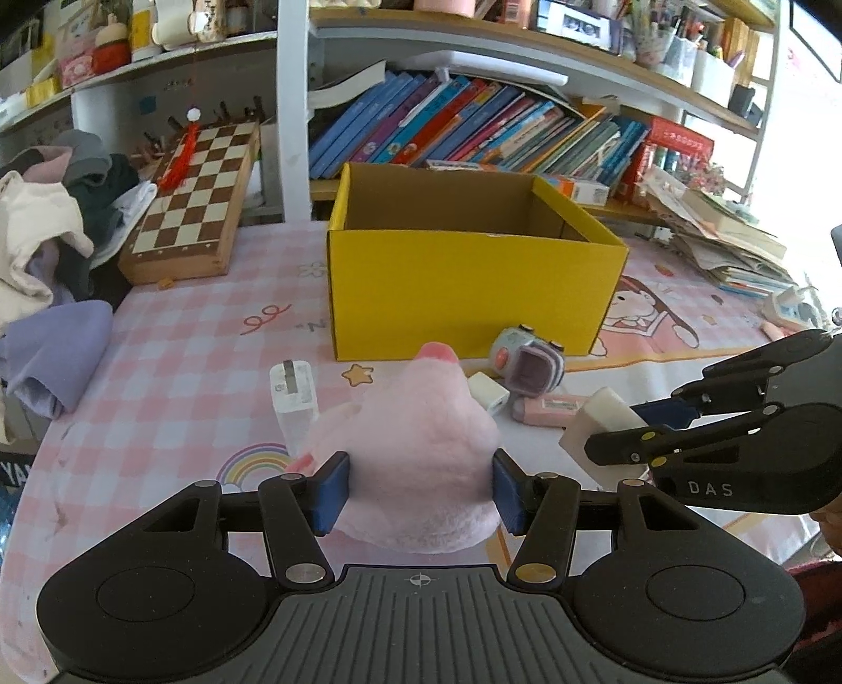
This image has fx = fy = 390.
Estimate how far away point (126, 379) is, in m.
0.29
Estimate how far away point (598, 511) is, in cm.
8.8
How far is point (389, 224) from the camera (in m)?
0.47
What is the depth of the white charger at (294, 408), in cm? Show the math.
Physical span ~ 2.7 cm
Endpoints: (274, 412), (318, 404)
Apparent span = sqrt((318 - 274)**2 + (412 - 404)**2) = 45 px
Depth = focal length * physical span / apparent span = 390 * 2.7 / 45 = 23.4 cm
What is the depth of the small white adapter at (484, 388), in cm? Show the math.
Physical span ~ 3.4 cm
Endpoints: (471, 375), (503, 407)
Apparent span = sqrt((503 - 471)**2 + (407 - 375)**2) = 45 px
Depth = focal length * physical span / apparent span = 390 * 3.4 / 45 = 29.5 cm
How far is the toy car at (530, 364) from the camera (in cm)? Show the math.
Physical span ~ 6.0 cm
Endpoints: (507, 328), (548, 392)
Apparent span = sqrt((548 - 507)**2 + (392 - 328)**2) = 76 px
Depth = focal length * physical span / apparent span = 390 * 6.0 / 76 = 30.8 cm
